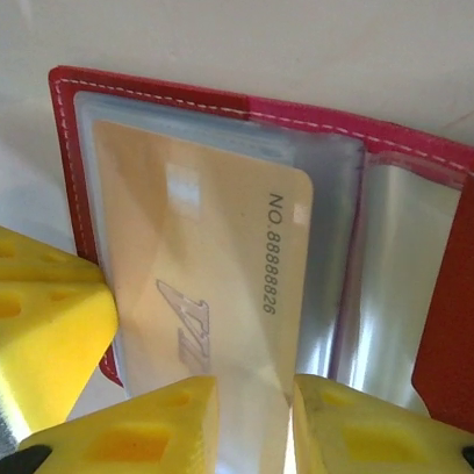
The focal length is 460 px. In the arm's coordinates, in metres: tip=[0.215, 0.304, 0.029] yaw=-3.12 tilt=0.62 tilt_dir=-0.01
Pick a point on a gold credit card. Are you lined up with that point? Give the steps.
Gold credit card: pixel (206, 293)
Spot straight below the gripper: (262, 391)
Offset right in the image ≈ -0.015 m
Offset up in the image ≈ 0.018 m
Image right, in the arm's axes = (cos(yaw), sin(yaw)) = (cos(-3.12), sin(-3.12)) = (-1.000, -0.022)
Image up, in the arm's axes = (-sin(yaw), cos(yaw)) = (0.022, -1.000)
Move = offset right · image right + offset up · image up = -0.015 · (-1.000, -0.022) + 0.018 · (0.022, -1.000) = (0.015, -0.018) m
New position = tip + move = (0.215, 0.304) + (0.015, -0.018) = (0.230, 0.286) m
Distance to move = √(0.015² + (-0.018)²) = 0.023 m
Lined up (within 0.02 m)? 0.023 ≥ 0.02, so no
